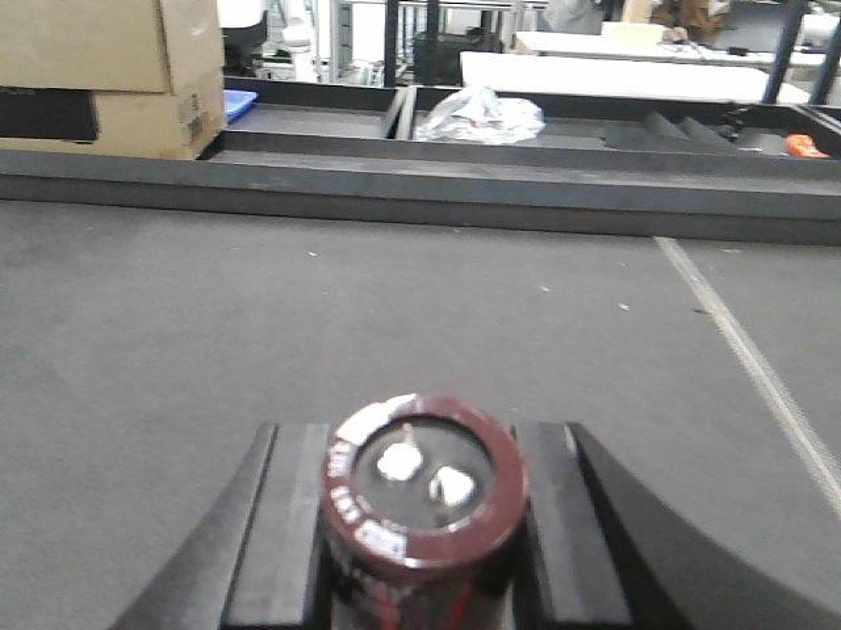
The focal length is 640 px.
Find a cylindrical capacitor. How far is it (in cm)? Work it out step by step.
Position in the image: (425, 492)
Edges: (322, 512), (523, 512)
Apparent size = 523 − 322 = 201 px
Real size ≈ 2.8 cm
Depth = focal length × real size / apparent size = 640 × 2.8 / 201 = 8.9 cm
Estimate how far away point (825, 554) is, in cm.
47.0
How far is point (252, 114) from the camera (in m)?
1.724
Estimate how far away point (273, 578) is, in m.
0.081
